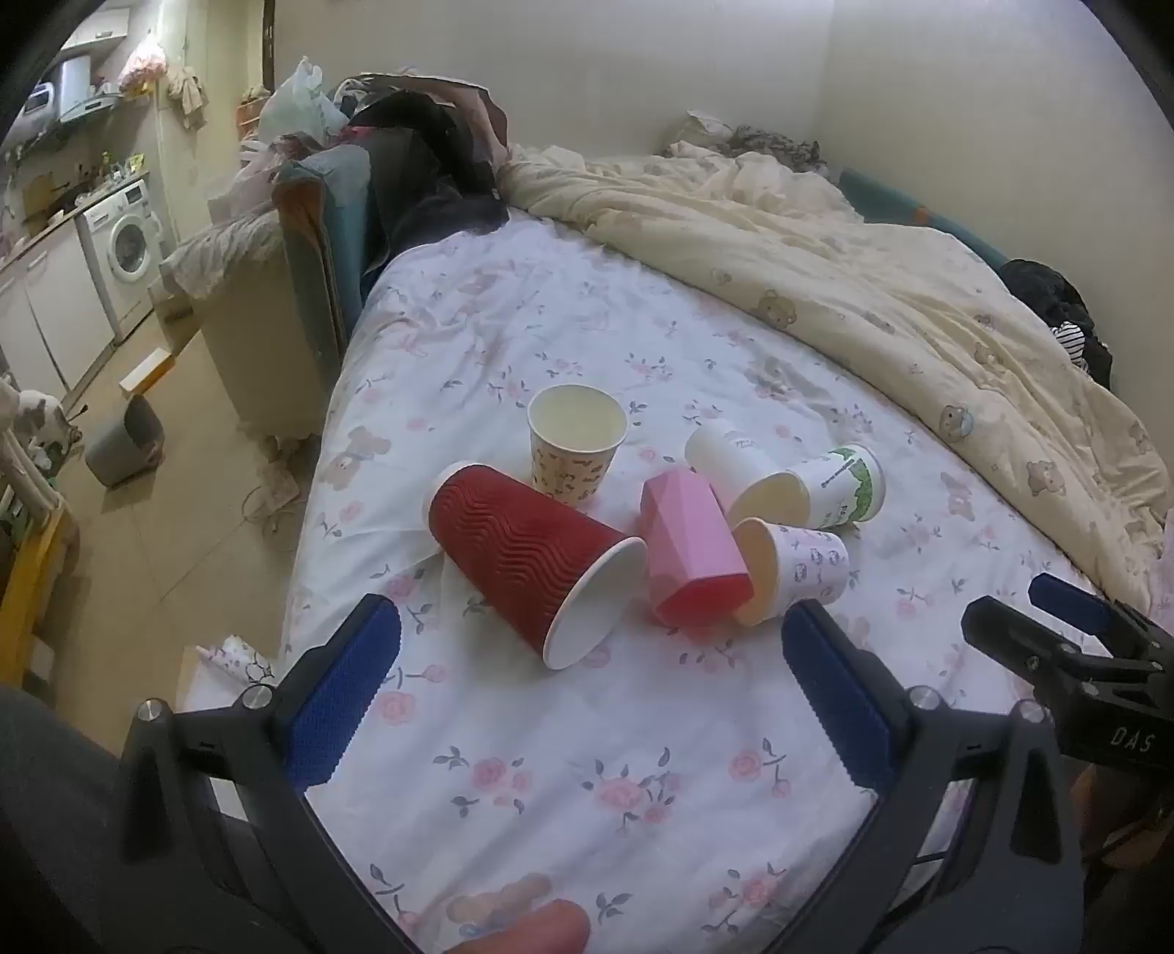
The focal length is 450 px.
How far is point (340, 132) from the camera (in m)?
0.729
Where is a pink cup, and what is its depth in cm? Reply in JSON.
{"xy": [698, 581], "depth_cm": 24.7}
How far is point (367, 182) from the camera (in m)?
0.463
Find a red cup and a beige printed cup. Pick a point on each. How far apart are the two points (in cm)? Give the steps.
Red cup: pixel (556, 571), depth ≈ 21.6 cm
Beige printed cup: pixel (577, 422), depth ≈ 30.9 cm
Difference across the image ≈ 8.2 cm
Depth difference = 30.9 − 21.6 = 9.3 cm
Straight-line distance = √(difference across the image² + depth difference²) = √(8.2² + 9.3²) = 12.4 cm
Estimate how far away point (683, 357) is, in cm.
51.1
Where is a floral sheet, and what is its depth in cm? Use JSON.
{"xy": [666, 783], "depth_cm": 20.6}
